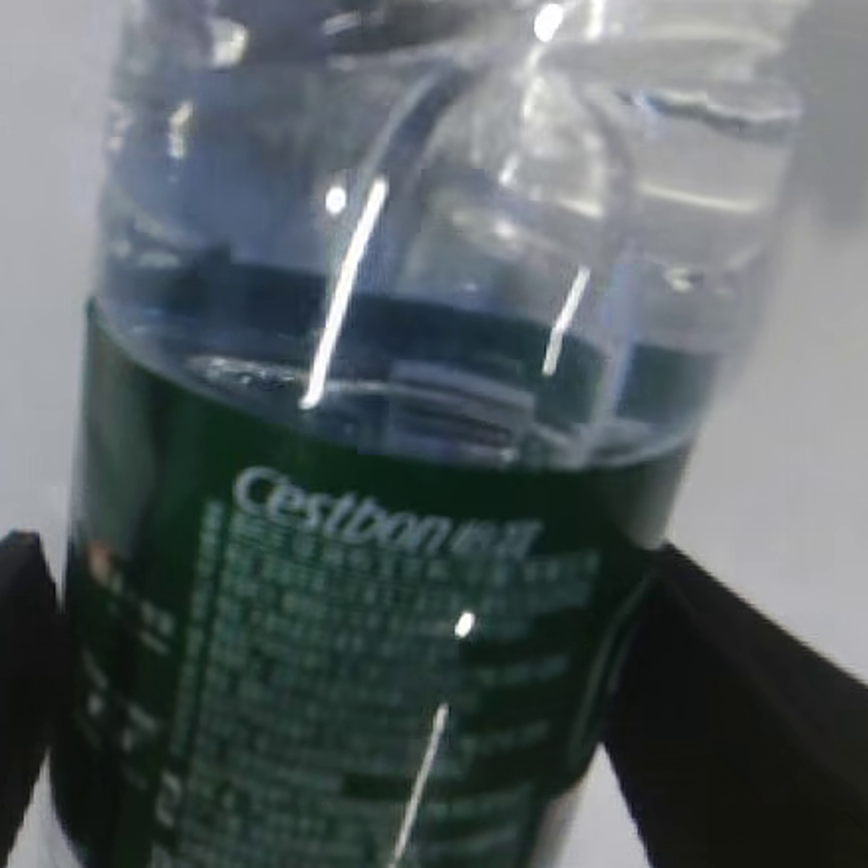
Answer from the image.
Tell the distance of the fingers tips to the green label.
Options: 4.1 centimeters | 2.1 centimeters | 1.0 centimeters | 8.2 centimeters
=> 4.1 centimeters
